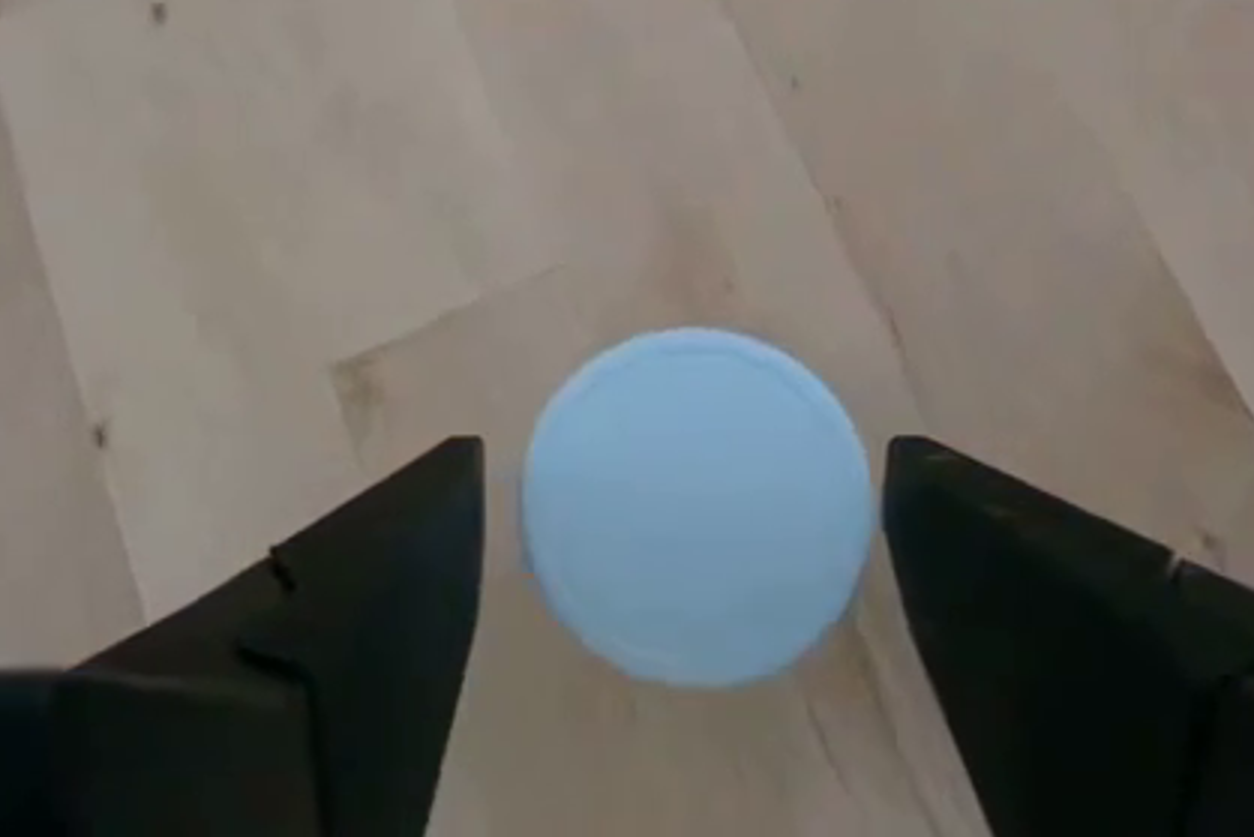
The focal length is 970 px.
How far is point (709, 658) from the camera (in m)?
0.096
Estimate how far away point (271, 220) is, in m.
0.186
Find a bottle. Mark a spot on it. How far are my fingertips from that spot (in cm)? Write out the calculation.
Where the fingertips would meet: at (682, 472), depth ~ 10.9 cm
Bottle: at (694, 508), depth ~ 9.8 cm
Forward = object depth - fingertip depth = 9.8 - 10.9 = -1.1 cm
Right of the fingertips ~ 0.0 cm
Down from the fingertips ~ 0.2 cm
Straight-line distance = sqrt(forward**2 + right**2 + down**2) = sqrt((-1.1)**2 + 0.0**2 + 0.2**2) = 1.1 cm
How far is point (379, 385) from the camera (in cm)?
17.7
